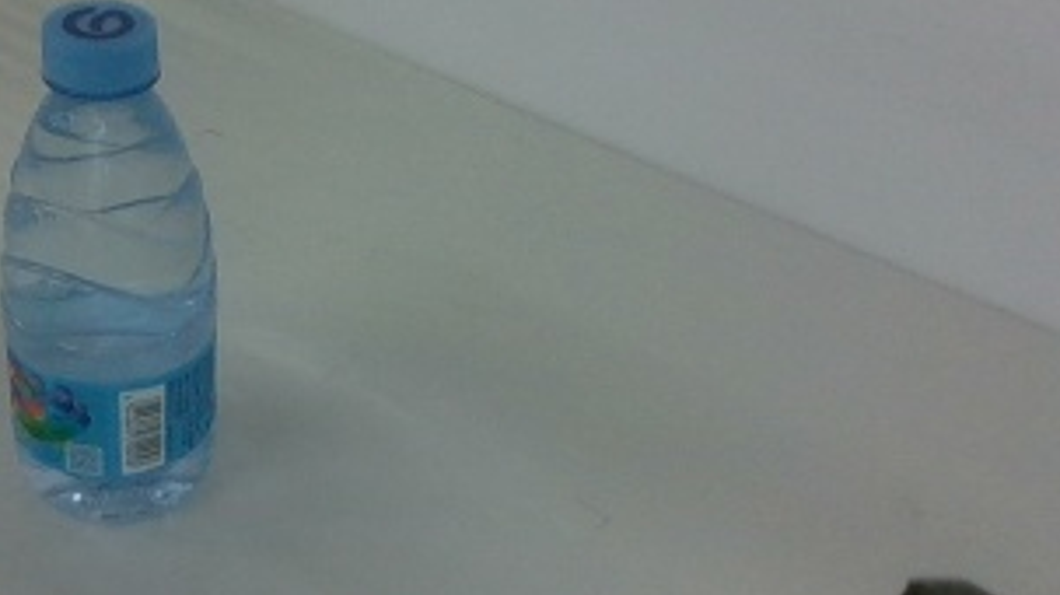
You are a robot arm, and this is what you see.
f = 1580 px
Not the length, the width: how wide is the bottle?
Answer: I'd say 6.0cm.
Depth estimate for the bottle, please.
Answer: 44.2cm, roughly.
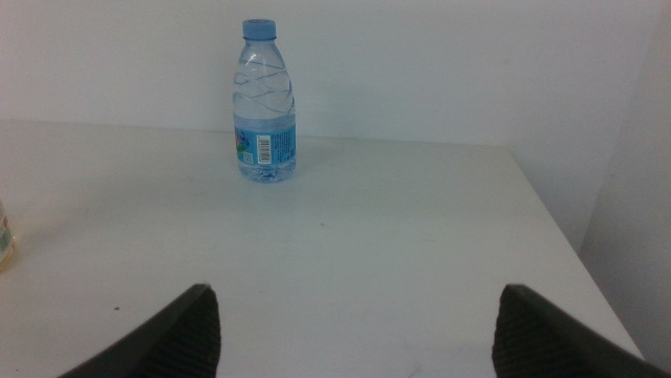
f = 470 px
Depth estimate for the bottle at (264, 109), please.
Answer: 48.5cm, roughly.
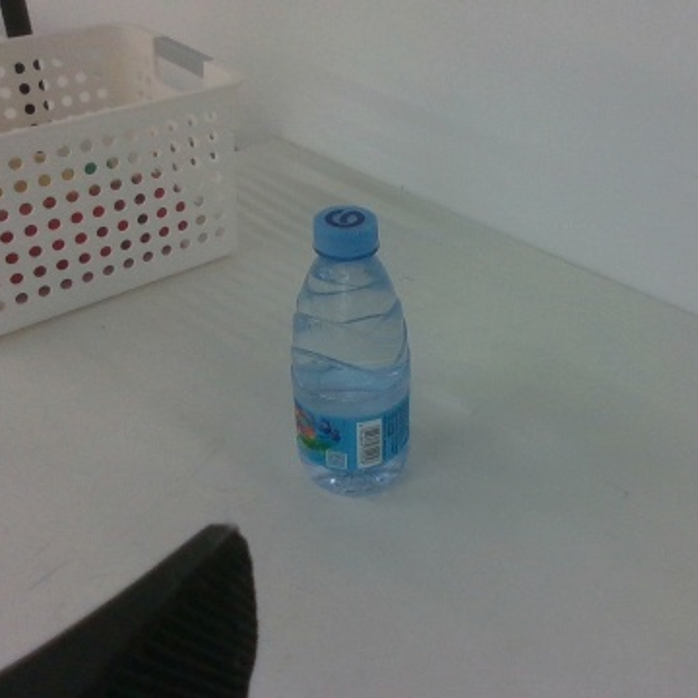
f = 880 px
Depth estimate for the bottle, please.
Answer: 44.0cm, roughly.
